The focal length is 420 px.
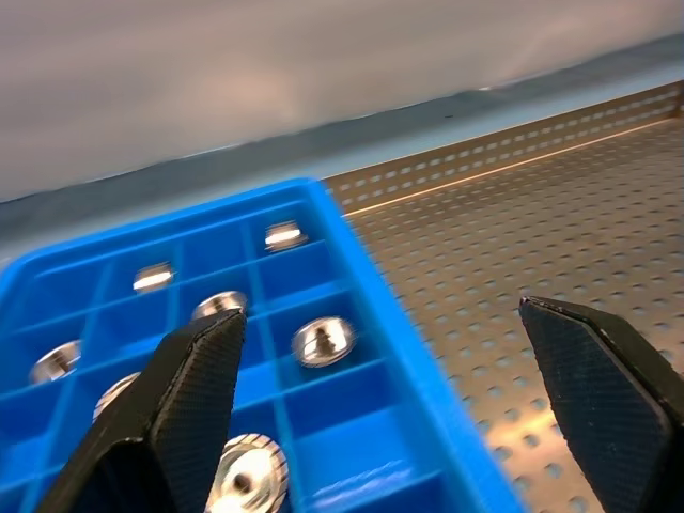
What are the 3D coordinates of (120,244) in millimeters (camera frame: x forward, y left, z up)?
(302, 163, 9)

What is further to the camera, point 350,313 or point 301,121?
point 301,121

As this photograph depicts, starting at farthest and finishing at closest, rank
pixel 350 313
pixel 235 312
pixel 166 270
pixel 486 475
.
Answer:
1. pixel 166 270
2. pixel 350 313
3. pixel 486 475
4. pixel 235 312

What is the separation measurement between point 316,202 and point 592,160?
0.30 m

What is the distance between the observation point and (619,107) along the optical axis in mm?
438

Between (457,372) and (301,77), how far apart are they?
0.42 m

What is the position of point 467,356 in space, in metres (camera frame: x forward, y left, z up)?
(0.247, -0.071, -0.058)

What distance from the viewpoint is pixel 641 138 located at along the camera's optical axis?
1.442ft

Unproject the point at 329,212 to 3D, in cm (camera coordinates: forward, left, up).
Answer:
(27.9, 1.1, 3.0)

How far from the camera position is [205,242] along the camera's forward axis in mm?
310

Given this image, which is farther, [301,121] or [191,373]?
[301,121]

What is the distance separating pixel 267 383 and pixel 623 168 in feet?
1.24

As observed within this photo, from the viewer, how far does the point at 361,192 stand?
39.4 centimetres

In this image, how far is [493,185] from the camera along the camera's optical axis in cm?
40.6

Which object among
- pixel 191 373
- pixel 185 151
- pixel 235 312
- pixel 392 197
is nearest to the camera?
pixel 191 373

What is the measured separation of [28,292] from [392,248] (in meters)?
0.26

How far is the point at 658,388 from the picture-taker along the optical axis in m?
0.06

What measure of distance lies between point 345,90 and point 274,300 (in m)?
0.36

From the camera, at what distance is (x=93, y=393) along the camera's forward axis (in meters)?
0.22

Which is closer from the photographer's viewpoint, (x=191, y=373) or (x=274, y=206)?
(x=191, y=373)

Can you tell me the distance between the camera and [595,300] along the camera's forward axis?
0.27 m

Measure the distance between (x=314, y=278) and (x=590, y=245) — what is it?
0.677 ft

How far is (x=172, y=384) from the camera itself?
2.66 inches
